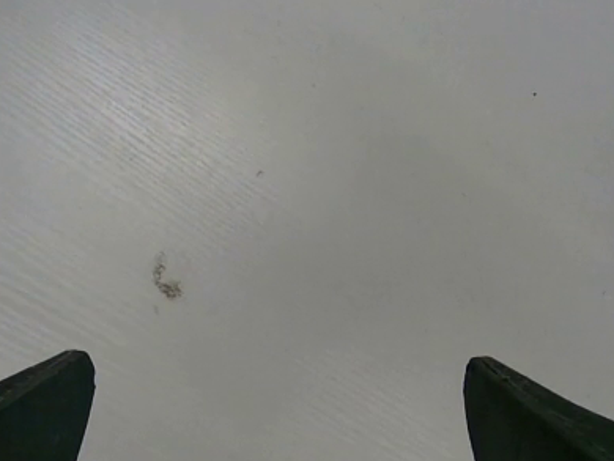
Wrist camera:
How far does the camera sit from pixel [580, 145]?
37.5 centimetres
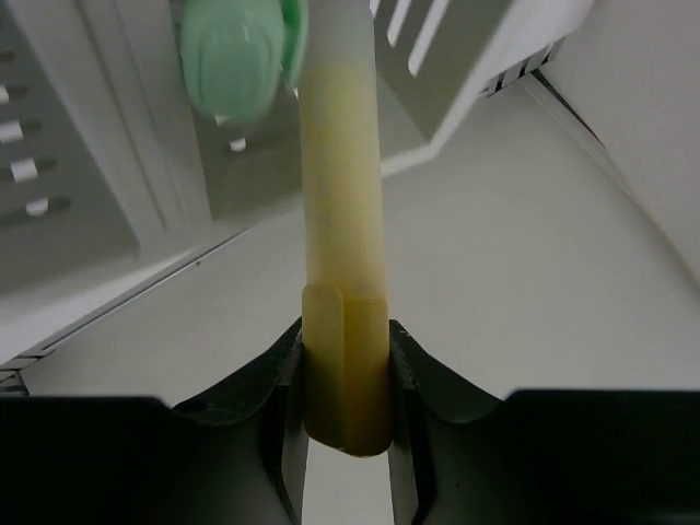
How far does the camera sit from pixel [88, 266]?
11.0 centimetres
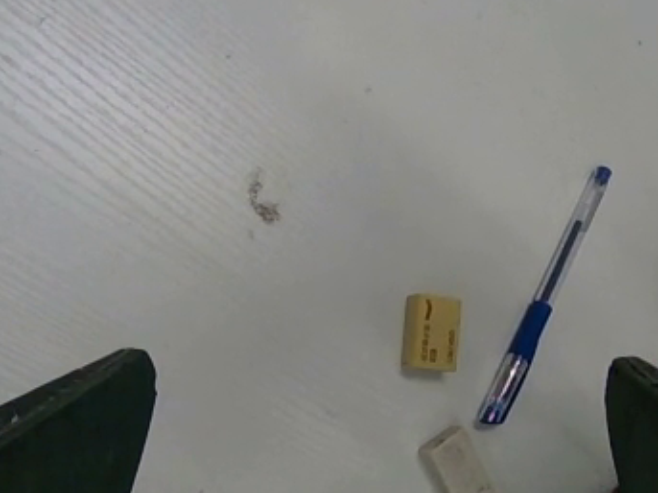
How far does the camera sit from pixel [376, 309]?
32.1 centimetres
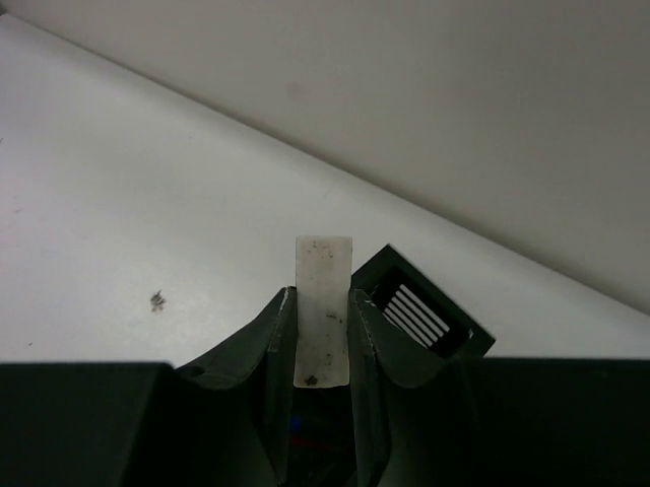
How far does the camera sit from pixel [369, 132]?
45.3 centimetres
